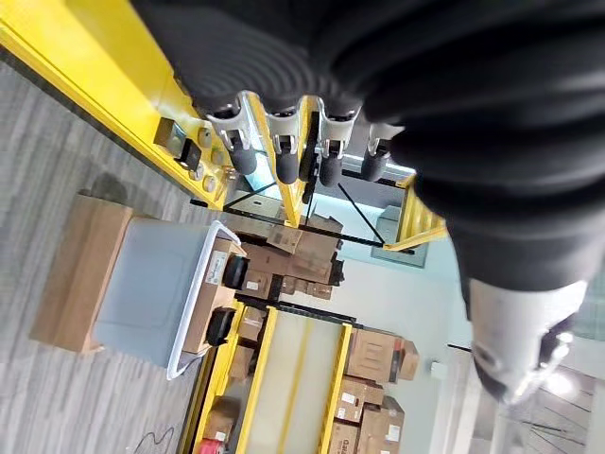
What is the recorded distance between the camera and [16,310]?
2.864 feet

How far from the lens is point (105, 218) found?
101.5 centimetres

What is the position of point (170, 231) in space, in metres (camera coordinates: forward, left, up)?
(1.027, 0.474, 0.044)

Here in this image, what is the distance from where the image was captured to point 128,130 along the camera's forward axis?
902 millimetres

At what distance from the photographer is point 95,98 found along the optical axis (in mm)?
764

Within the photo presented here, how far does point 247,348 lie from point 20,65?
2.422 metres

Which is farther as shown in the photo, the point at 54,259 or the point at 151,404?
the point at 151,404

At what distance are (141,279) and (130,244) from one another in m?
0.131

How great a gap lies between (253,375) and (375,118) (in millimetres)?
2985

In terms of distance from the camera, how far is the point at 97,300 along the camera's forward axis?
97.3 centimetres

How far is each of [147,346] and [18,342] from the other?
0.374m

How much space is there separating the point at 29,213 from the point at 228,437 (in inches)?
98.17

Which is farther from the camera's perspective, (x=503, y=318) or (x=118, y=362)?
(x=118, y=362)

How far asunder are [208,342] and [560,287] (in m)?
1.093

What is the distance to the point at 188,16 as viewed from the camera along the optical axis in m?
0.063

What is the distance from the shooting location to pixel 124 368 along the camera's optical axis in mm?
1504

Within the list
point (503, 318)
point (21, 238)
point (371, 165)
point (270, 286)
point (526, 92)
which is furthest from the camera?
point (270, 286)

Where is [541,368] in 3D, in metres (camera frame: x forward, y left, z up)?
(0.079, -0.062, -0.033)

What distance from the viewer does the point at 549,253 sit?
6.0 centimetres

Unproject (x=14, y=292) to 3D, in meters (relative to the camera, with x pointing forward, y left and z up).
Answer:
(0.858, 0.850, -0.142)

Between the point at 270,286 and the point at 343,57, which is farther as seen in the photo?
the point at 270,286

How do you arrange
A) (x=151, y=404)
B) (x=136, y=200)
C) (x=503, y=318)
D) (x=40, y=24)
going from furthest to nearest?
(x=151, y=404), (x=136, y=200), (x=40, y=24), (x=503, y=318)

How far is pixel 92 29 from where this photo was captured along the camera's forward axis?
698 millimetres
